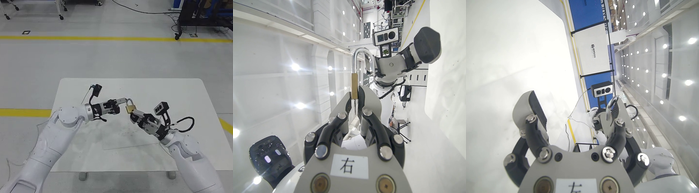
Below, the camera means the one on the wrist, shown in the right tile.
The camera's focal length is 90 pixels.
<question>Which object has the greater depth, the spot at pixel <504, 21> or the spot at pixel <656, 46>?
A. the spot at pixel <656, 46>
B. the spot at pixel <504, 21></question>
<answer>A</answer>
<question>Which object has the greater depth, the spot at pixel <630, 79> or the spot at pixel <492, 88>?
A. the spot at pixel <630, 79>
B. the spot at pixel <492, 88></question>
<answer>A</answer>
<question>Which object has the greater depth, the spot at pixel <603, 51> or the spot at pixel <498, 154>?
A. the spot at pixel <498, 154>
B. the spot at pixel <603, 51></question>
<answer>B</answer>
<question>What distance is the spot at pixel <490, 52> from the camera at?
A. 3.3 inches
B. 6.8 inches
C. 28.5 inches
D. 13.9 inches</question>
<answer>B</answer>
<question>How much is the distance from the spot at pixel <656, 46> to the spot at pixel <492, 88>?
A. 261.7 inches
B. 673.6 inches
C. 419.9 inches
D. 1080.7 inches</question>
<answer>A</answer>
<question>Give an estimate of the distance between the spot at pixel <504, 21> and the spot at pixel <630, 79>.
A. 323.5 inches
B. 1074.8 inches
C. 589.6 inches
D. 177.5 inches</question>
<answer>A</answer>
